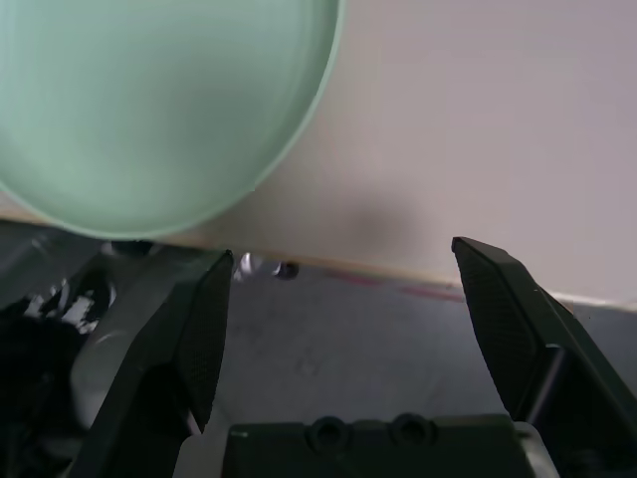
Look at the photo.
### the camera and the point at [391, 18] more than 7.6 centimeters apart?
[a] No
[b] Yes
b

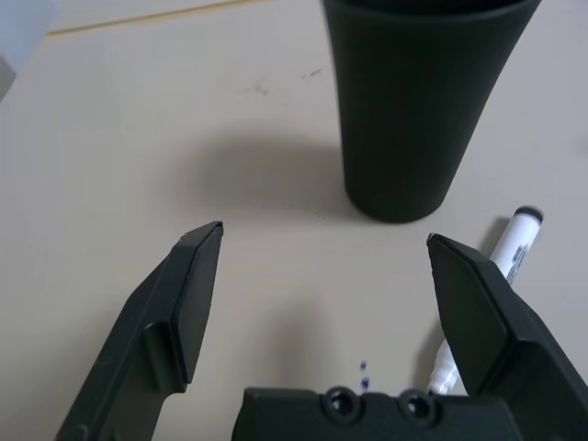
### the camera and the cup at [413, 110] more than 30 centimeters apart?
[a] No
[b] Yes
a

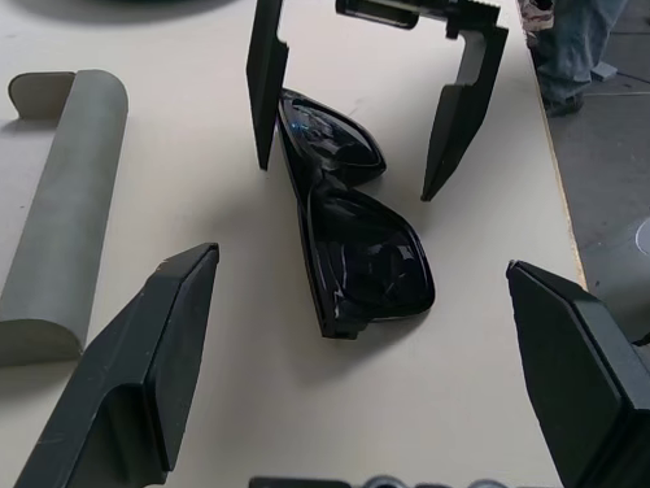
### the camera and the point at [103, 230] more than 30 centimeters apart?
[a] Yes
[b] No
b

